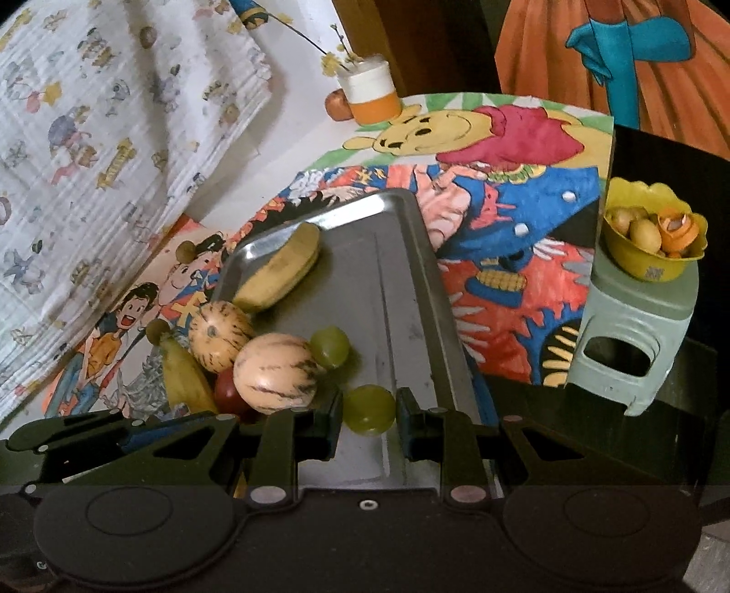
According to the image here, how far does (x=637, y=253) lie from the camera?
388 mm

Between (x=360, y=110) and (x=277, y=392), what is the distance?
46.1cm

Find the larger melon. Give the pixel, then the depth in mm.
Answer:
[275,373], 178 mm

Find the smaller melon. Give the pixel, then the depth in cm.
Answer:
(220, 337), 21.9 cm

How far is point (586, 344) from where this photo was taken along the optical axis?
0.586 meters

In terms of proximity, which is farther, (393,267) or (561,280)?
(393,267)

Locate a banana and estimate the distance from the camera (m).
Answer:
(281, 268), 0.269 m

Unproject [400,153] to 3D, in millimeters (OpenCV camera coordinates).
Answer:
(39, -195, 382)

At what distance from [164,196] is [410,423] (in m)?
0.458

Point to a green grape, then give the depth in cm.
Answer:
(368,409), 13.0 cm

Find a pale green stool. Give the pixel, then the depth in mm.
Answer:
(629, 328), 481 mm

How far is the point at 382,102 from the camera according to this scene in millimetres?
447

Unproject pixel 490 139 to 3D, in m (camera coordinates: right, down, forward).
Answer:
(0.140, -0.201, 0.337)

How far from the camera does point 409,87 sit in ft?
1.662

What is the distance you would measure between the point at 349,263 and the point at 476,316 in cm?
11.7

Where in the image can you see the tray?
(401, 291)

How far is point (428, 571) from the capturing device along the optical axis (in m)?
0.039

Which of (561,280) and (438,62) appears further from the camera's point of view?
(438,62)

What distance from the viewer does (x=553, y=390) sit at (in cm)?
16.1

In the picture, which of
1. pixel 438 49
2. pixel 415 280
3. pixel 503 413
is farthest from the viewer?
pixel 438 49

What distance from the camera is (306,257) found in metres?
0.278

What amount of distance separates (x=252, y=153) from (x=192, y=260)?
223mm

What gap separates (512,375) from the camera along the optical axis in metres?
0.175
